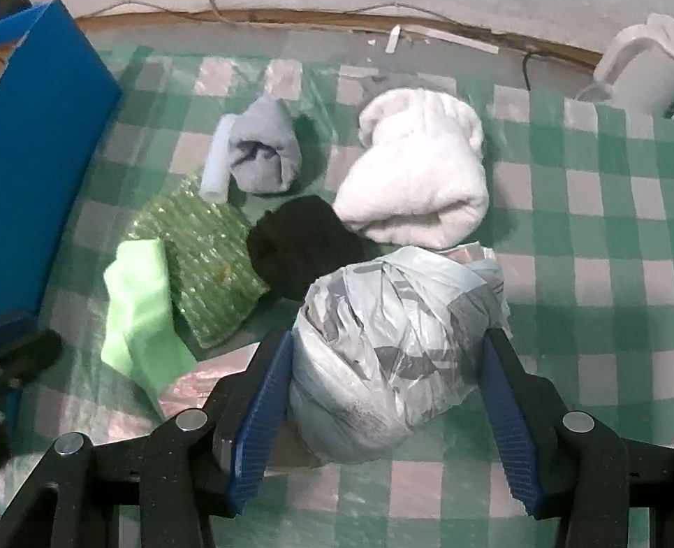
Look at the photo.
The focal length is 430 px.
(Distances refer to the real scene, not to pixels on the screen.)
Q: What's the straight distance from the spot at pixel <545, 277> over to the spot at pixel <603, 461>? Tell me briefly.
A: I'd say 8.9 inches.
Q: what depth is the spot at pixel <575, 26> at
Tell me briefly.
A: About 26.1 inches from the camera.
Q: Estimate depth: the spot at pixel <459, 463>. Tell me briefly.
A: 9.2 inches.
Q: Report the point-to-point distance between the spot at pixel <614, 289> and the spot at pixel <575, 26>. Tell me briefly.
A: The distance is about 27.8 inches.
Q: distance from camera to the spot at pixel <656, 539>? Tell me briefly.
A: Looks like 2.1 inches.
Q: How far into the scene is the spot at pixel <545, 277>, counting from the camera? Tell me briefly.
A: Estimated at 10.5 inches.
